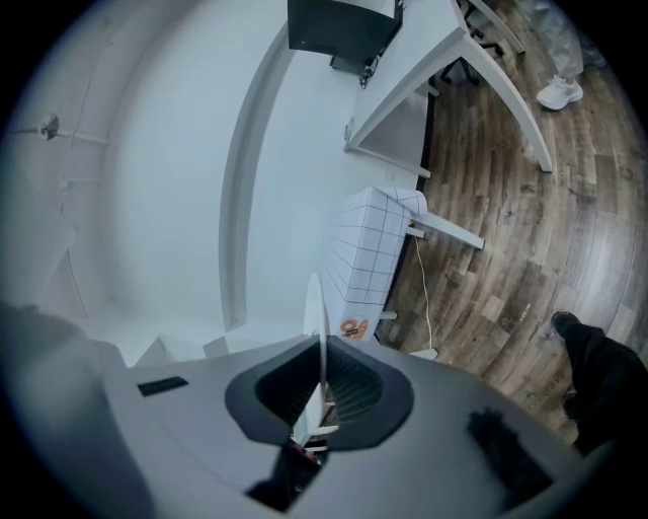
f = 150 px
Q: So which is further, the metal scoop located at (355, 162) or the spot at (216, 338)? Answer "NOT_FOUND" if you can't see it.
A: NOT_FOUND
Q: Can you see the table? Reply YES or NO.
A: YES
